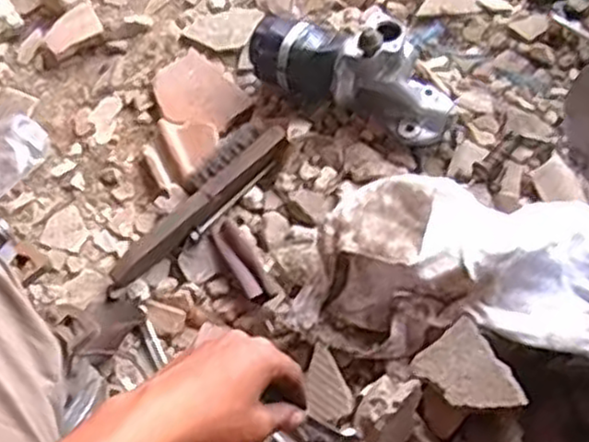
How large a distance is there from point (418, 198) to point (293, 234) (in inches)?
5.67

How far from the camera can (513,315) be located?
2.191ft

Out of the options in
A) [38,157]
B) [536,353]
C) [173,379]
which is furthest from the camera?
[38,157]

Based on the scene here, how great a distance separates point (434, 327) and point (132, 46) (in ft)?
1.610

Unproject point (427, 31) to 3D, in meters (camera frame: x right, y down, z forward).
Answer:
(0.160, -0.228, 0.880)

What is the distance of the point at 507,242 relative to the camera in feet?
2.198

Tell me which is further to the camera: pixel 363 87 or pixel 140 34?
pixel 140 34

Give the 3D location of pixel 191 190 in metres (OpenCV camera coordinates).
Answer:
(-0.109, -0.033, 0.783)

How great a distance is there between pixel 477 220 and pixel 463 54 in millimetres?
271

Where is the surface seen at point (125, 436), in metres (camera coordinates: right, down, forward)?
(-0.094, 0.120, 0.417)

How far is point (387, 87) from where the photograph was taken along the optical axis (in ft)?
2.587

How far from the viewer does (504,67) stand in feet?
2.804

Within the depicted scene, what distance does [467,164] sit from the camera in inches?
31.35

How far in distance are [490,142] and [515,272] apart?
19.6cm

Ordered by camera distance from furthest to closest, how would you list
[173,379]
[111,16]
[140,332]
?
[111,16]
[140,332]
[173,379]

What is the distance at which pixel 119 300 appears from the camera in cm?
75.0

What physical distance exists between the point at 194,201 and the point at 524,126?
0.371 m

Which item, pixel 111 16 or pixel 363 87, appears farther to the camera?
pixel 111 16

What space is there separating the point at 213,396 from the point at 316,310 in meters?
0.267

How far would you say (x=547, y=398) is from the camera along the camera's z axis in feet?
2.187

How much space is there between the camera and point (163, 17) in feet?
2.994

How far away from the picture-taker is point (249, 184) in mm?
798

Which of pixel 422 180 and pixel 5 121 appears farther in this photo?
pixel 5 121
